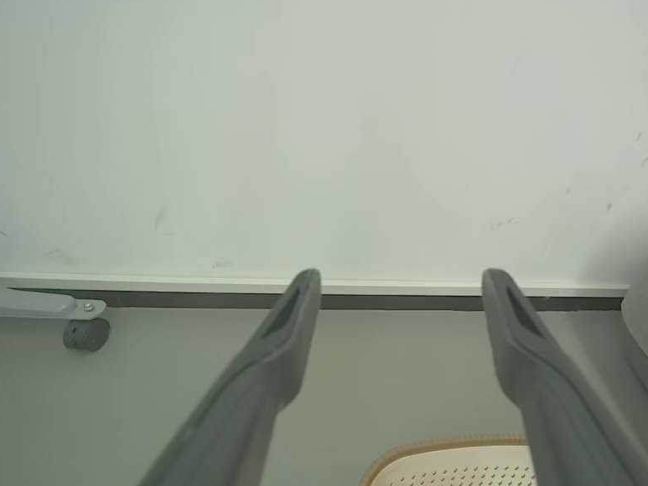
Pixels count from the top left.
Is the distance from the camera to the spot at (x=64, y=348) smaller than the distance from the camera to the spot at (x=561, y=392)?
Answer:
no
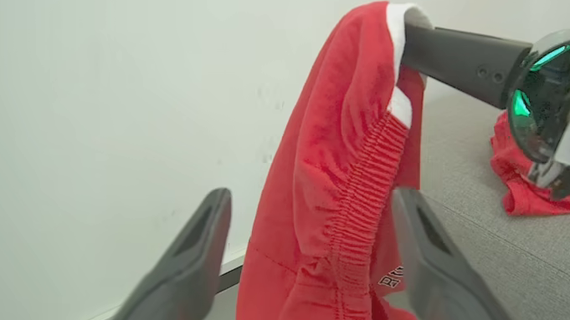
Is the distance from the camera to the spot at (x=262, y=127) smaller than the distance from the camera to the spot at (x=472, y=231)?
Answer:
no
